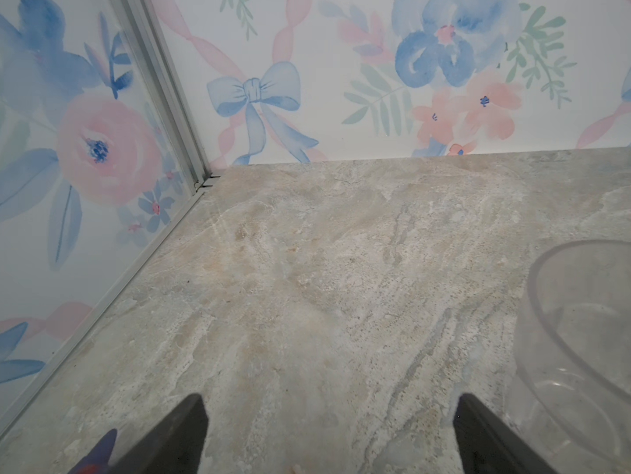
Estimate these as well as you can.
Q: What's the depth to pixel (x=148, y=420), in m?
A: About 0.197 meters.
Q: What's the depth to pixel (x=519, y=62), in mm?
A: 371 millimeters or so.
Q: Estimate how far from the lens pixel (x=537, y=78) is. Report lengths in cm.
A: Estimated at 37.6 centimeters.
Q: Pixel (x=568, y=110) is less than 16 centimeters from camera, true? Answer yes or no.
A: no
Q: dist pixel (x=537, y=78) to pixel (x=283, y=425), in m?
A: Close to 0.480 meters.
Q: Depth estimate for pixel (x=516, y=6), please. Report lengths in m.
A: Close to 0.342 meters.
